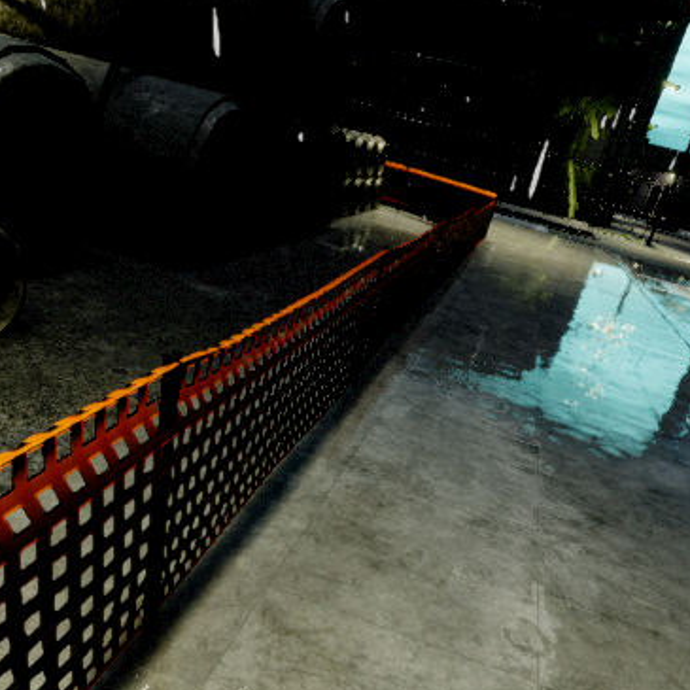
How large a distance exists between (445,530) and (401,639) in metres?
0.95

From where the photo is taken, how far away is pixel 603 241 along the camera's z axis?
30.3m

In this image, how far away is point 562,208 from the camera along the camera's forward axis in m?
36.2

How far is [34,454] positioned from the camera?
345cm

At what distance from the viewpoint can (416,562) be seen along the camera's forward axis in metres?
2.96

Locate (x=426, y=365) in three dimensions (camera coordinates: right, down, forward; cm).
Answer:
(81, 23, 592)

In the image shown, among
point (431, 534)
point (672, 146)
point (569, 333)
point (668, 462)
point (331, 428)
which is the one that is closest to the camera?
point (431, 534)

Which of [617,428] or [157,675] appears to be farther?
[617,428]

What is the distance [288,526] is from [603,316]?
29.3ft

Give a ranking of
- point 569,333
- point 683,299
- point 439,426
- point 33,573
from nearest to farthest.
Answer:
point 33,573
point 439,426
point 569,333
point 683,299

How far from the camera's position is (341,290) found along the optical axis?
3829 mm

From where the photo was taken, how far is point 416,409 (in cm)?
485

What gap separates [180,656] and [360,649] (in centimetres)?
71

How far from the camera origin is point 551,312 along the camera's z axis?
971 cm

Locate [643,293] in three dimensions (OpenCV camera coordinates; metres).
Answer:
(7.02, -1.13, 14.17)

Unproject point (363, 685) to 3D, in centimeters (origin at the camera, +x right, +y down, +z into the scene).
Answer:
(7, 132, 216)

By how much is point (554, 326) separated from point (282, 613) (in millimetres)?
7381

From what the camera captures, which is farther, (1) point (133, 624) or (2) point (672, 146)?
(2) point (672, 146)

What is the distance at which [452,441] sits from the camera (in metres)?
4.42

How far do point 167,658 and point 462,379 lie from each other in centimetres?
416

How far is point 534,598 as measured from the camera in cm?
286

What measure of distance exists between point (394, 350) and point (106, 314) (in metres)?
2.71

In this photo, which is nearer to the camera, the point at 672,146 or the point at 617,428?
the point at 617,428
